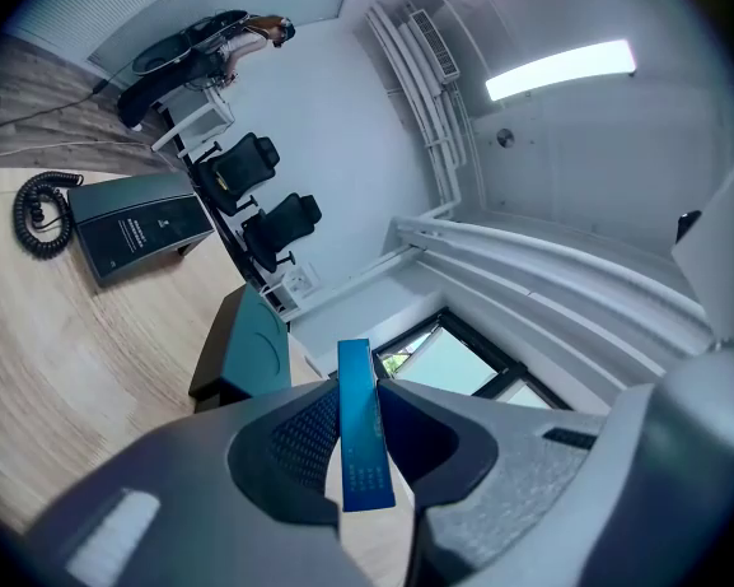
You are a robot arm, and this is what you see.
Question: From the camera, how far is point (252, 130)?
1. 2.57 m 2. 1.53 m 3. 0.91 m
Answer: 2

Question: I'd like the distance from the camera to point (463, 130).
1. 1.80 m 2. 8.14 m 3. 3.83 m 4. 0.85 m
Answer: 1

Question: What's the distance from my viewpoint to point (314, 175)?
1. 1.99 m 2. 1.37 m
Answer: 1

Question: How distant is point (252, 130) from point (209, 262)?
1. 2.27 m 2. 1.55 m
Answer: 1

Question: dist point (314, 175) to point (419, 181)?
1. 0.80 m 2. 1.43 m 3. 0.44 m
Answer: 2

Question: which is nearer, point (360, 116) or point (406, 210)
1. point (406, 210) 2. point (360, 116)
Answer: 2

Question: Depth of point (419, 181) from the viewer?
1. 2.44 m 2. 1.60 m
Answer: 1

